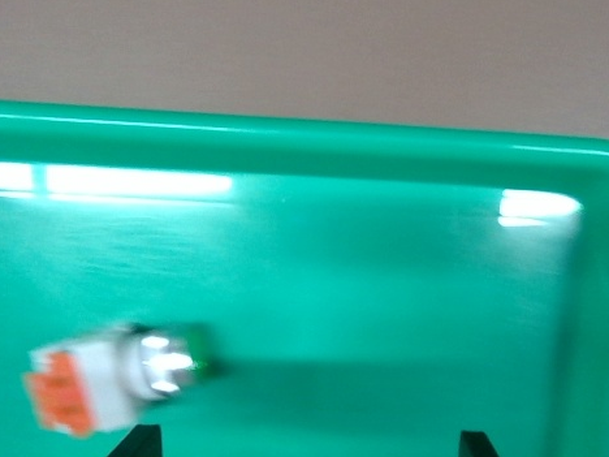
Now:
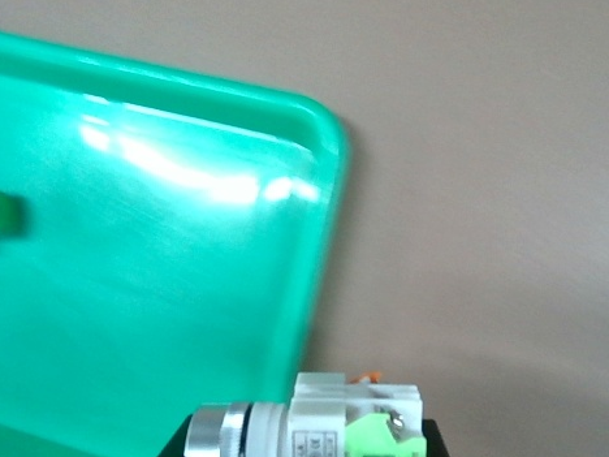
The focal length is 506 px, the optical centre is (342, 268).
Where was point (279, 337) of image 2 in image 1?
out of view
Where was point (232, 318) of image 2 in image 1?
[522, 417]
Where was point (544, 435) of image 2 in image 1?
out of view
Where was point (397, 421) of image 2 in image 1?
moved
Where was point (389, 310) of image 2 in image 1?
out of view
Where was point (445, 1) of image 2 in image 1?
out of view
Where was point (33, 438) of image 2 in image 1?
out of view
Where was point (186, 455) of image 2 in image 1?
on the gripper
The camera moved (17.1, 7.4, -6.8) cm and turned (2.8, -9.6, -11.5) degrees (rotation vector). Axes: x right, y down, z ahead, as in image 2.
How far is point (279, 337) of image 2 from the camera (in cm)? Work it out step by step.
Match in image 1: out of view, so can't triangulate
Depth by eye: about 26.7 cm
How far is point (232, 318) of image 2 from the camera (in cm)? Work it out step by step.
Match in image 1: (522, 417)
Lens distortion: small
Without the rotation = (522, 417) rotated by (-2.8, 9.6, 11.5) degrees = (588, 502)
Shift in x = 588 - 232 = 356 px
Pixels from centre = 588 - 342 = 246 px
Depth = (focal length * move right - pixels from centre * move ahead) / shift = (506 * 17.1 - 246 * (-6.8)) / 356 = (8652.6 - (-1672.8)) / 356 = 10325.4 / 356 = 29.0 cm
